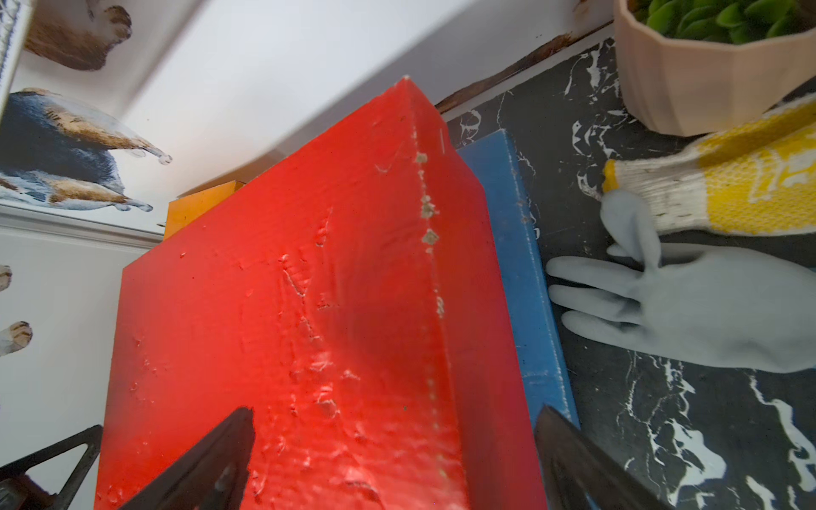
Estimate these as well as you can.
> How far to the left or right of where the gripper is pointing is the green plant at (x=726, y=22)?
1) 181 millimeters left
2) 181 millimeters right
2)
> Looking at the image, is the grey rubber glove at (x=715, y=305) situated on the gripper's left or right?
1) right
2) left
1)
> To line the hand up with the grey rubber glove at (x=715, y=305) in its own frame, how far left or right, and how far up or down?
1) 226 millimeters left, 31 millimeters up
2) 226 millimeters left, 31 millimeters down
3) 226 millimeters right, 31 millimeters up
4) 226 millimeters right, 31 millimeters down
4)
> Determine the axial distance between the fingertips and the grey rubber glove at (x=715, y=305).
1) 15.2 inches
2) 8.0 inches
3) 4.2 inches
3)
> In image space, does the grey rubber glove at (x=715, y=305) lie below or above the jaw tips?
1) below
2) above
2)
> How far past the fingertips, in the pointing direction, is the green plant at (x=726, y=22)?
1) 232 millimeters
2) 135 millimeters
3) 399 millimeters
2)
